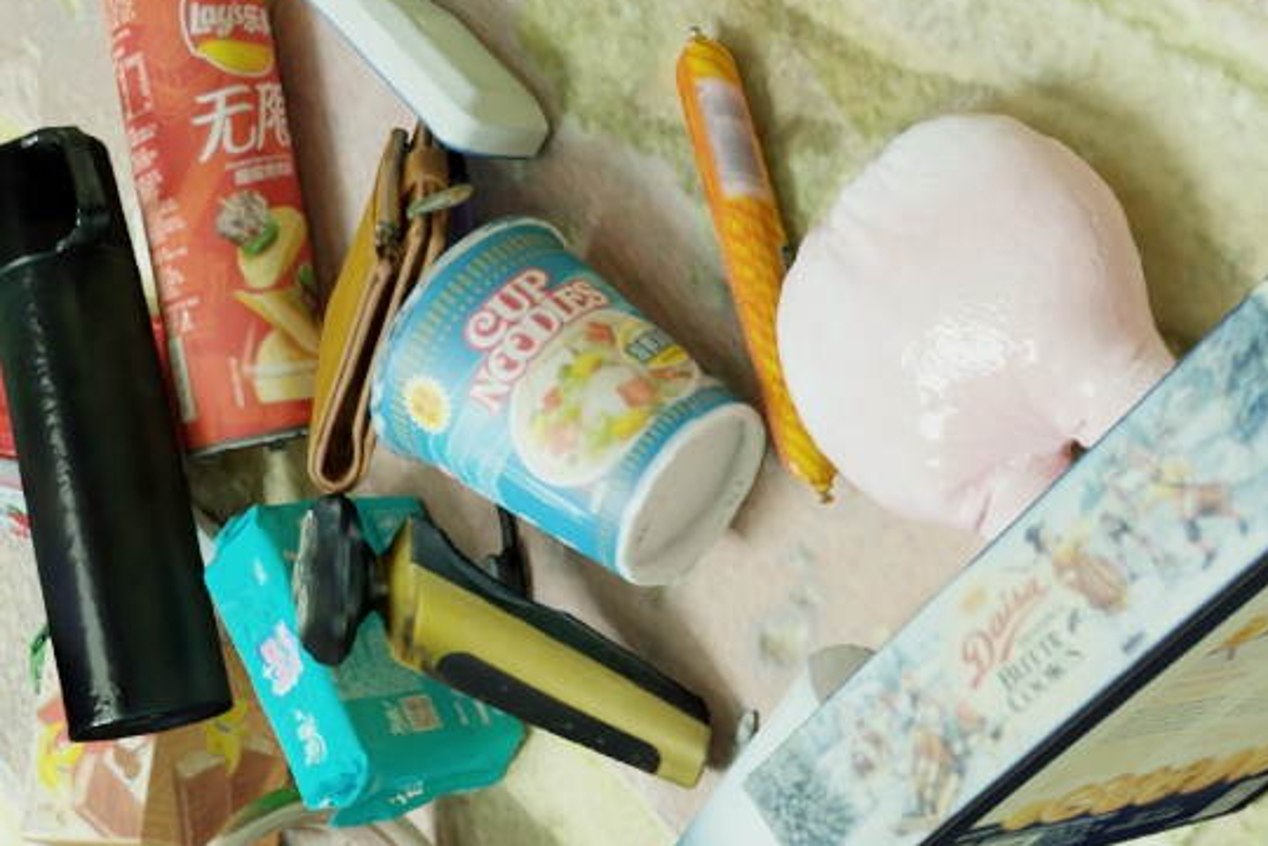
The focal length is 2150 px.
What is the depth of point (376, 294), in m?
0.780
